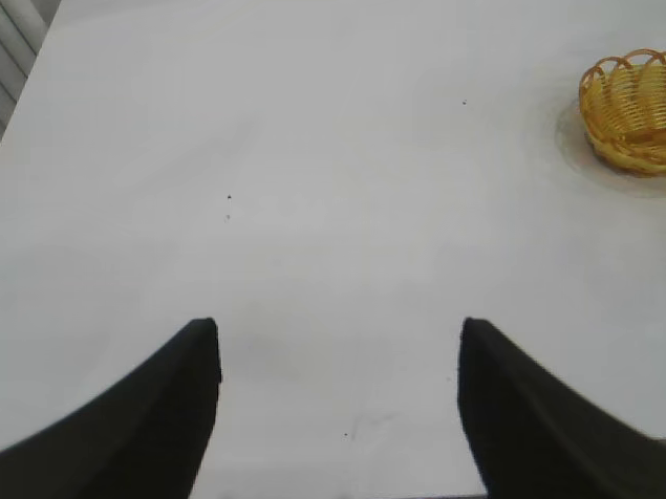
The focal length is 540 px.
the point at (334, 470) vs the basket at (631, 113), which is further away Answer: The basket at (631, 113) is deeper.
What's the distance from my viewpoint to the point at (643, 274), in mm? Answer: The camera is 372 mm from the point at (643, 274).
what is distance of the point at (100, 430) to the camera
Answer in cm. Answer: Somewhere near 7.8 cm.
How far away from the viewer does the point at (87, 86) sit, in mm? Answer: Estimated at 485 mm.
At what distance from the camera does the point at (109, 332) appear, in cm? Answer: The point at (109, 332) sits about 35.8 cm away.
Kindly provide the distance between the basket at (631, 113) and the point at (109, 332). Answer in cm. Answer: Roughly 41.0 cm in a straight line.
